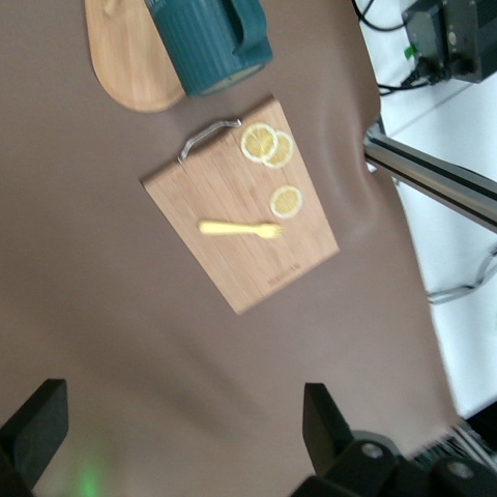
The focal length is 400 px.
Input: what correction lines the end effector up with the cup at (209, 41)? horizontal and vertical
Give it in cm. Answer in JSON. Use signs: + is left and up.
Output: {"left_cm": -0.9, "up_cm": 20.1}
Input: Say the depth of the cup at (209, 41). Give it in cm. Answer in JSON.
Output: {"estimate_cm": 28.4}
